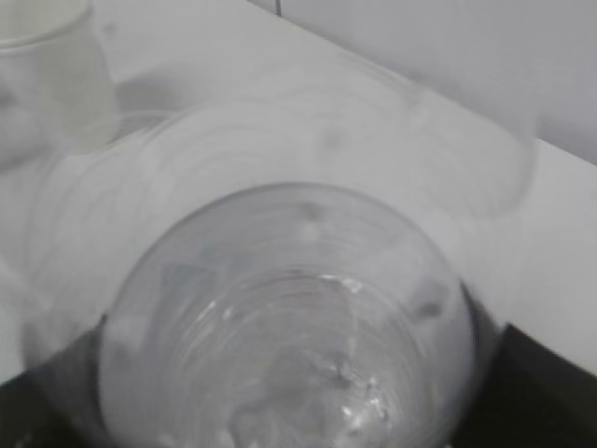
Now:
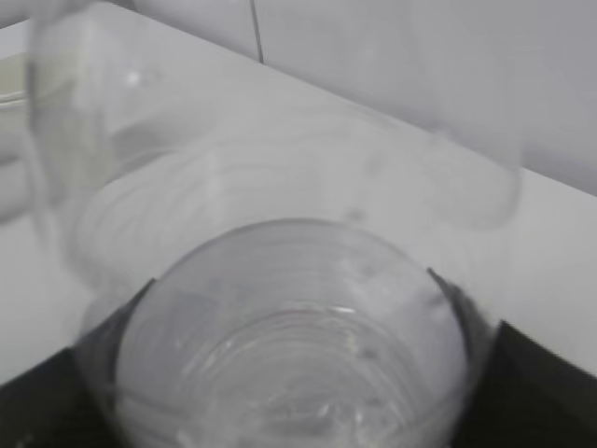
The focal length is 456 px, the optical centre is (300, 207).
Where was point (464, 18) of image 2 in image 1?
out of view
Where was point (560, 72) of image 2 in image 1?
out of view
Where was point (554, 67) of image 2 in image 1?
out of view
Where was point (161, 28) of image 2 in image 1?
out of view
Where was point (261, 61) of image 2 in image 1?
[278, 13]
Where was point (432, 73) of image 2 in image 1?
[474, 39]
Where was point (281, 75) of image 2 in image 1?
[301, 29]
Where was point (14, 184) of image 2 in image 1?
[11, 136]
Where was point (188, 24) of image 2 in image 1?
out of view
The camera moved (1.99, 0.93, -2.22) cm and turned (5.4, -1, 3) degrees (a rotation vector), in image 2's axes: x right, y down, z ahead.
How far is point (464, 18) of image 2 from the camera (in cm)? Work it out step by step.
Same point in image 1: out of view, so can't triangulate
Depth: about 30.5 cm
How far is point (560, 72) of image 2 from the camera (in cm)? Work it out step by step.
Same point in image 1: out of view, so can't triangulate
Depth: about 27.9 cm
